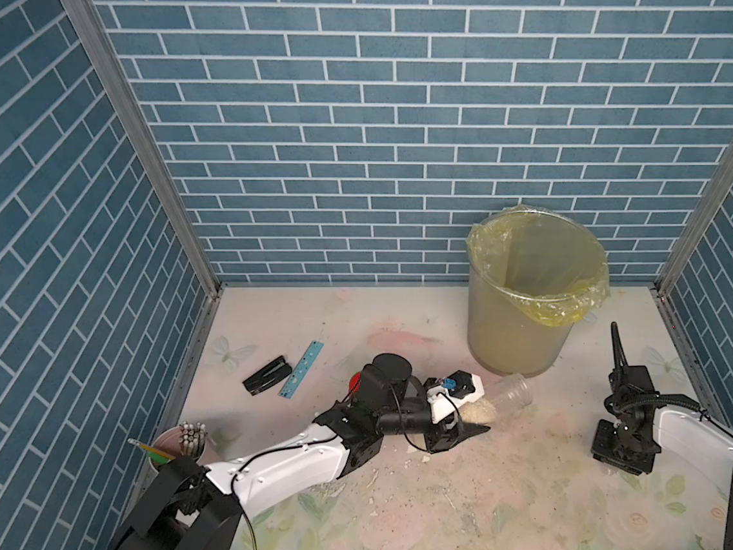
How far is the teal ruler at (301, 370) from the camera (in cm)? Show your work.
Endpoints: (284, 398), (318, 341)
True size ≈ 15.5 cm
Size in the image = √((318 - 284)² + (398 - 341)²) = 66 px
Focal length ≈ 470 px
Distance from the camera = focal length × true size / size in the image = 470 × 15.5 / 66 = 110.4 cm
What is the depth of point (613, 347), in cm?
79.3
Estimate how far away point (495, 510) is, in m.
0.871
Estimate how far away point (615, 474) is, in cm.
92.1
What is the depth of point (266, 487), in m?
0.496
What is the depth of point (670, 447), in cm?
62.9
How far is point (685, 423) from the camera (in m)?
0.607
